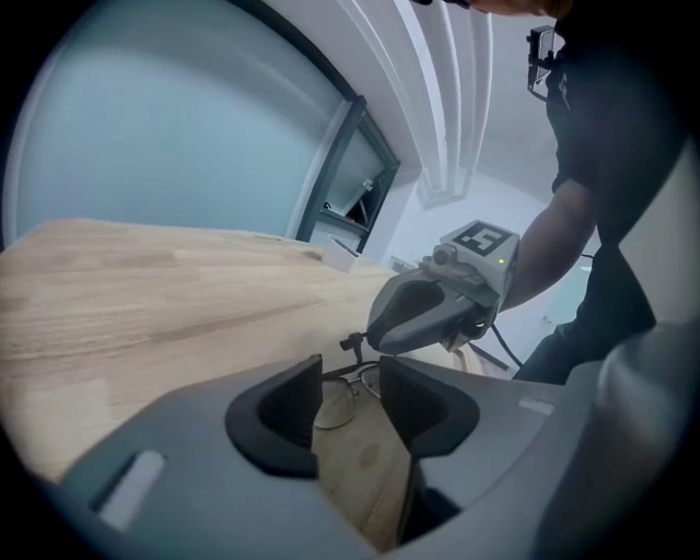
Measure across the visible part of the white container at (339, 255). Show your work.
Real size ≈ 11.5 cm
Opposite edges: (325, 248), (355, 263)
Apparent size = √((355 - 325)² + (263 - 248)²) = 34 px
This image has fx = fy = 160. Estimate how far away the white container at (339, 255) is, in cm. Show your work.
Depth = focal length × real size / apparent size = 160 × 11.5 / 34 = 54.1 cm
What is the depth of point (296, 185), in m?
1.000
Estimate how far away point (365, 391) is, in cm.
15.6
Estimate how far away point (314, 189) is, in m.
1.059
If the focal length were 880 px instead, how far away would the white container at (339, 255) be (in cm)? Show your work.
Depth = focal length × real size / apparent size = 880 × 11.5 / 34 = 297.6 cm
